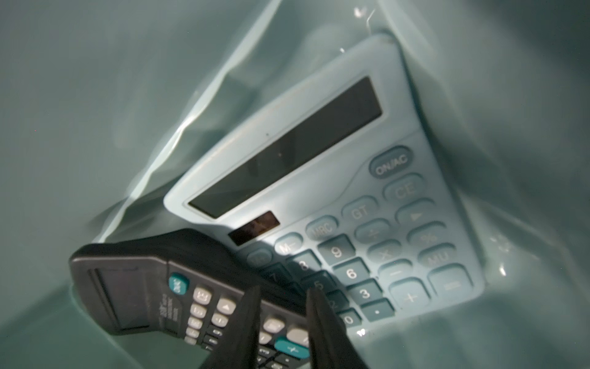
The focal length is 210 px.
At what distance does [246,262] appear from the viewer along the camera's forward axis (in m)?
0.12

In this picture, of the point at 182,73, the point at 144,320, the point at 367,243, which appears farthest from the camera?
the point at 144,320

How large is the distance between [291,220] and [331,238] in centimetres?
2.1

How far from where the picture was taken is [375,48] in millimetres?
66

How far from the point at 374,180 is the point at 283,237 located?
0.05m

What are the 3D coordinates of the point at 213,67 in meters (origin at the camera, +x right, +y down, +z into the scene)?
(-0.026, -0.038, 0.076)

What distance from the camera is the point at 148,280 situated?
0.11 metres

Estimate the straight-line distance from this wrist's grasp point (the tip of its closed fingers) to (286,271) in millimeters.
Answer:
19

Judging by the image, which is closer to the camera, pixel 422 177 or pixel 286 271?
pixel 422 177

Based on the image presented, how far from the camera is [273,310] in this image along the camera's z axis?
104mm

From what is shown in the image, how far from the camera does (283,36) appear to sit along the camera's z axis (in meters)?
0.07

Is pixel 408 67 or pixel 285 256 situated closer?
pixel 408 67

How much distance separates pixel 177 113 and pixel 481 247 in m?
0.15

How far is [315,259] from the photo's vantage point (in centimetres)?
10.7

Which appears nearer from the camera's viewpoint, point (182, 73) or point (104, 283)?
point (182, 73)

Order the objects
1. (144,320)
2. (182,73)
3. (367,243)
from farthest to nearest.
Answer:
(144,320)
(367,243)
(182,73)

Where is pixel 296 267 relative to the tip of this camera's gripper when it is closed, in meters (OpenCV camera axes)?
(0.005, -0.007, 0.017)

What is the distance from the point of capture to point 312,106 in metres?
0.08

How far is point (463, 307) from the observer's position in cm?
11.1

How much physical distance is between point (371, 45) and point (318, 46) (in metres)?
0.02

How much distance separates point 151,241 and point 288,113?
0.09m

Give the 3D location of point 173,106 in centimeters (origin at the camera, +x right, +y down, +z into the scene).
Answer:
(-4.4, -2.7, 8.2)

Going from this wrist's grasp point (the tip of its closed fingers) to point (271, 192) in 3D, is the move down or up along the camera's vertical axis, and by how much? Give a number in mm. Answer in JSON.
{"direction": "up", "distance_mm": 46}

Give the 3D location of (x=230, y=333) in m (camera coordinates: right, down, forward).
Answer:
(-0.018, 0.046, 0.067)

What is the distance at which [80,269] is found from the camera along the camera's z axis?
102 millimetres

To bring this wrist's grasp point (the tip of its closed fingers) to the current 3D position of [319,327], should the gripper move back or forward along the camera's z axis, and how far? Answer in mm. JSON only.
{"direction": "back", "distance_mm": 22}
